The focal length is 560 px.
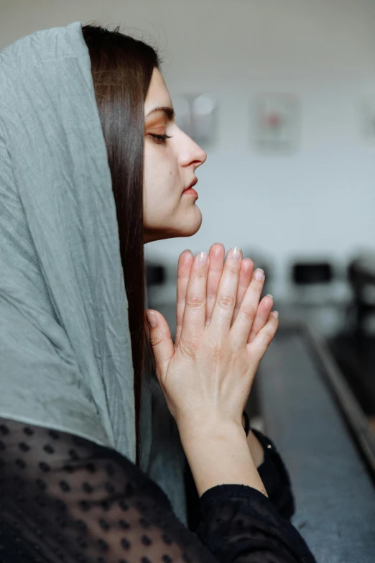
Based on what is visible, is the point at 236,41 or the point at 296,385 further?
the point at 236,41

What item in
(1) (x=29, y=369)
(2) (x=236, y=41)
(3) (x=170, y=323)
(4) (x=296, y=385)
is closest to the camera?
(1) (x=29, y=369)

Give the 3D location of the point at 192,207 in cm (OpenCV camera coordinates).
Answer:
(1, -14, 107)

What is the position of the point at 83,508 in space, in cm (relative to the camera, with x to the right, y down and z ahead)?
(-13, 28, 69)

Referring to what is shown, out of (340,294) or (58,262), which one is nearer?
(58,262)

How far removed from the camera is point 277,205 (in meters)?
6.18

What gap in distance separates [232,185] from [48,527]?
224 inches

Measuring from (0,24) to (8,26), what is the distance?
87 millimetres

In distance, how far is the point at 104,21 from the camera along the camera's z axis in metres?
5.61

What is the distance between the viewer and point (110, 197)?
0.85 metres

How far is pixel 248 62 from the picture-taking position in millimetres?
5996

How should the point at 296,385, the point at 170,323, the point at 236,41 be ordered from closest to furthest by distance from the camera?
the point at 296,385, the point at 170,323, the point at 236,41

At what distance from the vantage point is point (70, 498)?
2.25 ft

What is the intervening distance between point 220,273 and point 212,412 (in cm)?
25

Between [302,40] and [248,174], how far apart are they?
1.47 meters

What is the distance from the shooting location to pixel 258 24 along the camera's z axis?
586cm

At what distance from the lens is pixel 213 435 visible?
0.87m

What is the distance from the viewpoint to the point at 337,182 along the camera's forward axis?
6.13 m

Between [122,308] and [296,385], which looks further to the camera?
[296,385]

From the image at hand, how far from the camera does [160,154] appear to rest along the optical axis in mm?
964

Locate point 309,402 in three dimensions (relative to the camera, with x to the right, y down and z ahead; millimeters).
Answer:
(375, 370, 1723)

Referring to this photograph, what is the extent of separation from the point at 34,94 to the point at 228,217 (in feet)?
17.7

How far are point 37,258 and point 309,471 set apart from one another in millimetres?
832
